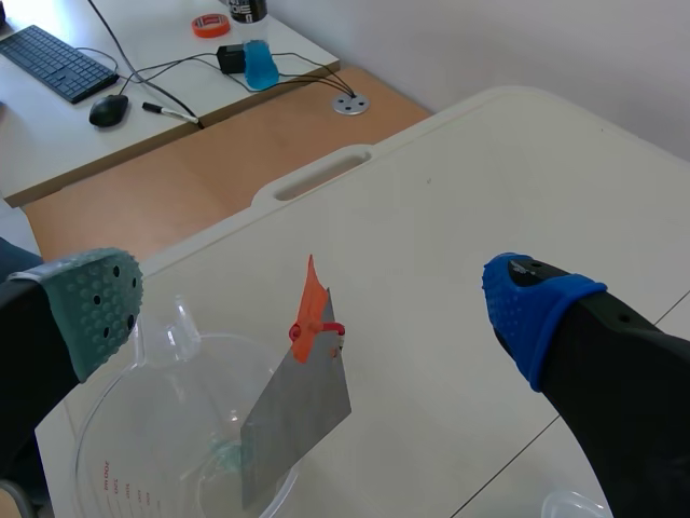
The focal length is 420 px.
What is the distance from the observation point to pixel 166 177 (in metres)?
0.719

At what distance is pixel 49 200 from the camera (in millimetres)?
695

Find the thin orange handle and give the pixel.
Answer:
(311, 292)

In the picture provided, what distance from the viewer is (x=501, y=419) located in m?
0.253

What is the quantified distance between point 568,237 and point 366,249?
16.2 centimetres

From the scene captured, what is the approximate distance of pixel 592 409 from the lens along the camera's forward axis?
7.8 centimetres

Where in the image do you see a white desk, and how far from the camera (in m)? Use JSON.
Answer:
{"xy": [291, 43], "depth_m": 0.965}

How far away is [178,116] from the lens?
0.803 m

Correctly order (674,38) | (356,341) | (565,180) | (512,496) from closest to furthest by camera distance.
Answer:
(512,496) < (356,341) < (565,180) < (674,38)

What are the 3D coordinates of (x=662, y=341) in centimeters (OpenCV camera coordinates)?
(4.8, 1.3, 6.5)

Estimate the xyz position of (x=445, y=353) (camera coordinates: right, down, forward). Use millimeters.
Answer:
(62, 64, 280)

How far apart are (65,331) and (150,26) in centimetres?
120.2

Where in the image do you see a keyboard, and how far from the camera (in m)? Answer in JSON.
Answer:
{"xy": [53, 63], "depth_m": 0.921}

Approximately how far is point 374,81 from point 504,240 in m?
0.648

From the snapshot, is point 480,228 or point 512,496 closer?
point 512,496

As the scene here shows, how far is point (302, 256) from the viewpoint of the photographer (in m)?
0.331

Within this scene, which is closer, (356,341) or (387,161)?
(356,341)

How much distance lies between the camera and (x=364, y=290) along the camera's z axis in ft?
1.024

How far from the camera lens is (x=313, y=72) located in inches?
35.00

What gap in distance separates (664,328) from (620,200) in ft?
0.401
